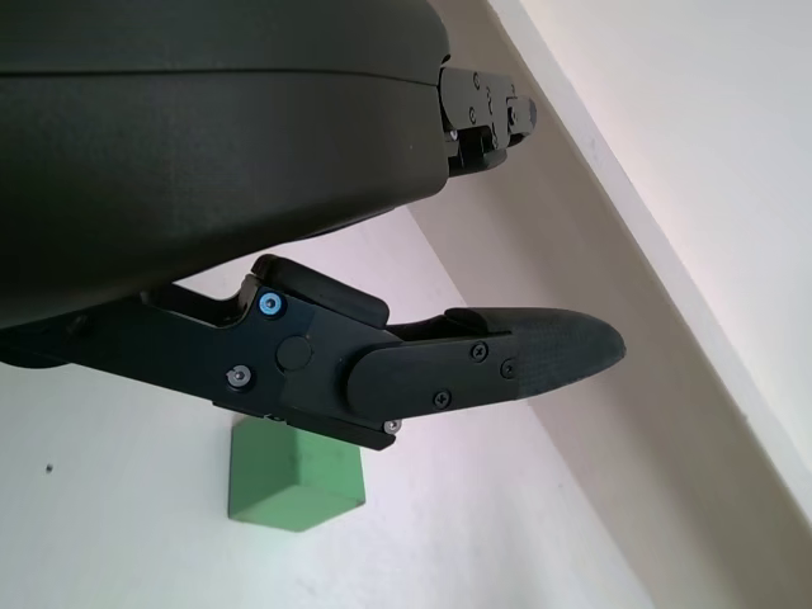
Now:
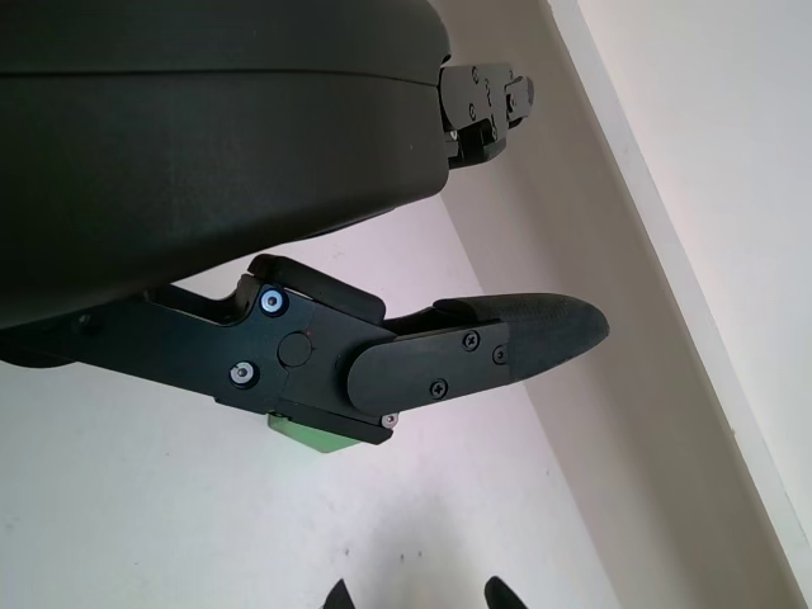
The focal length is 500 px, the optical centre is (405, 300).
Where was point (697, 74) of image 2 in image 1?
[655, 59]
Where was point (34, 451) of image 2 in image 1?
out of view
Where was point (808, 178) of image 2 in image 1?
[785, 151]
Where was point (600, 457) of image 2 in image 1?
[613, 463]
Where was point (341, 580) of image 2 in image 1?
out of view
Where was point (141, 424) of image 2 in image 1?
[71, 552]
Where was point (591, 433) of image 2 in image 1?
[600, 439]
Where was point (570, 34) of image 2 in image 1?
[519, 37]
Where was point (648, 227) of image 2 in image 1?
[628, 222]
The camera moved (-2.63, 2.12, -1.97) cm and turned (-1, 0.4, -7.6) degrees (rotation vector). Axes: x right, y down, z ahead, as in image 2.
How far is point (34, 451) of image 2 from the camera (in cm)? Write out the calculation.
Same point in image 1: out of view, so can't triangulate
Estimated depth: about 16.2 cm
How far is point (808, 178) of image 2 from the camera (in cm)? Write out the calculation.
Same point in image 1: (785, 151)
Lens distortion: small
Without the rotation = (785, 151) rotated by (1, -0.4, 7.6) degrees = (798, 194)
Parallax in y = 194 - 178 = 16 px
Pixels from centre = 194 - 300 = -106 px
Depth = (focal length * move down - pixels from centre * move ahead) / parallax = (500 * 2.12 - (-106) * (-1.97)) / 16 = (1060 - 208.82) / 16 = 851.18 / 16 = 53.2 cm
